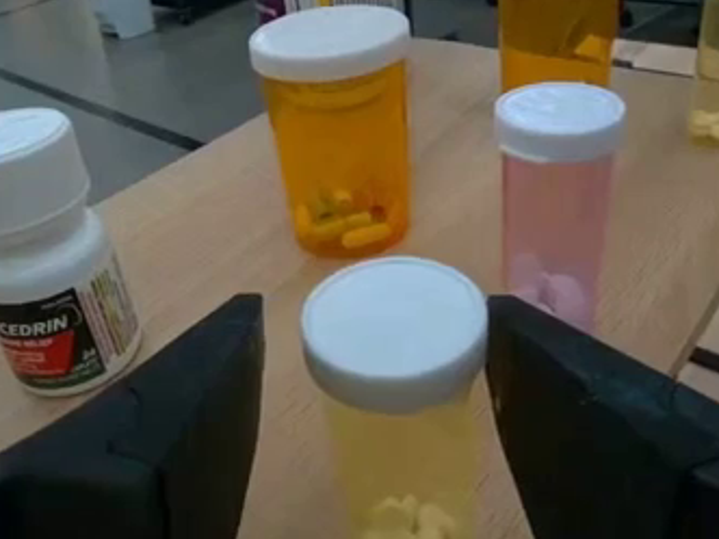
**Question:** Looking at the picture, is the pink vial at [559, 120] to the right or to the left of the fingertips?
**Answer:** right

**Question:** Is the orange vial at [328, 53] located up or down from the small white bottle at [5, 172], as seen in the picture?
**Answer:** up

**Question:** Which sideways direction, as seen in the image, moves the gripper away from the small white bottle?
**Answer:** right

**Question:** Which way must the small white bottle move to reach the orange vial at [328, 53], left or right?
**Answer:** right

